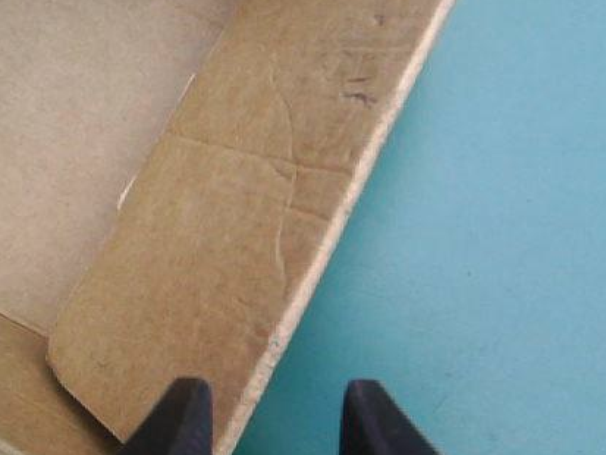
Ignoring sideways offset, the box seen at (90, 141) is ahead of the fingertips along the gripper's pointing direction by 18.5 centimeters.
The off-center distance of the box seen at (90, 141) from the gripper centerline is 7.3 centimeters to the left.
